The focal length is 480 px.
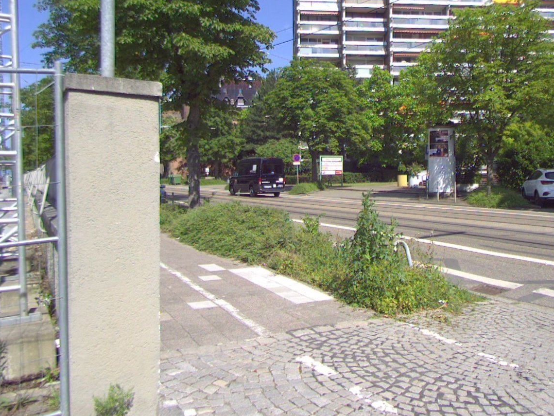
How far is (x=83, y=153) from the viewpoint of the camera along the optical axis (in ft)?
8.79

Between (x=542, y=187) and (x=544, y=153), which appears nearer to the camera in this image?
(x=542, y=187)

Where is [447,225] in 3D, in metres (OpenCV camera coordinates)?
(4.65, 0.46, 12.65)

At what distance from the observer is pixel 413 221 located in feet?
45.2

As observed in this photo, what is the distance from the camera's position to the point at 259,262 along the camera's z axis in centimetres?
822

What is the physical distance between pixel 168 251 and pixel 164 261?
0.91 meters

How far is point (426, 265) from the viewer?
7.41m

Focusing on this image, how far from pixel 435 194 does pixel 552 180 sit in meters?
7.86

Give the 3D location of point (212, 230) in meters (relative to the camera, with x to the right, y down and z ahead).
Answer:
(-1.35, 0.44, 10.36)

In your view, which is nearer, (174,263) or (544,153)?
(174,263)

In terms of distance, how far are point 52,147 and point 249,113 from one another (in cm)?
6188

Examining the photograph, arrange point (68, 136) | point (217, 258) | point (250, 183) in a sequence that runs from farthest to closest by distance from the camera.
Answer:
point (250, 183) → point (217, 258) → point (68, 136)

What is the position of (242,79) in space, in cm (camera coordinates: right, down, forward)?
(-100, -364, 1409)

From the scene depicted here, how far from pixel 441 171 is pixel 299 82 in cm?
1666

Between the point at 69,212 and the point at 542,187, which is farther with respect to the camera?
the point at 542,187

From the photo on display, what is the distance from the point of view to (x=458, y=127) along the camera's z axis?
26000mm

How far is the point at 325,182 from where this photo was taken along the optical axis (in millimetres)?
44304

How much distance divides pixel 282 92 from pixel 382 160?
15.6m

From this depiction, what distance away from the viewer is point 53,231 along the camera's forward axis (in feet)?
8.71

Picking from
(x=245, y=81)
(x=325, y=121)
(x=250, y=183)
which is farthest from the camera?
(x=325, y=121)

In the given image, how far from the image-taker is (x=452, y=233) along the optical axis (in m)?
11.2

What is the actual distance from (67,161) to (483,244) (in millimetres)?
8922

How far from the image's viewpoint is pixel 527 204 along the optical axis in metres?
19.1
